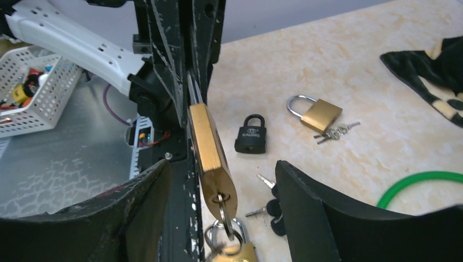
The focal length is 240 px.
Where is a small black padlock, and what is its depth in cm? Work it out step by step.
Position in the image: (249, 142)
Opposite edges: (238, 133), (265, 134)
Size in the image = sqrt((265 - 238)^2 + (134 - 133)^2) = 27 px
True size: about 5.0 cm
Distance = focal length * true size / size in the image = 240 * 5.0 / 27 = 44.4 cm
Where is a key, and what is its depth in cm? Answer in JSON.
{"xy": [272, 207], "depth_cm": 36.5}
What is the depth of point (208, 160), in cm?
10.5
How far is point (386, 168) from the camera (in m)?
0.38
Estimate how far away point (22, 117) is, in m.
0.53
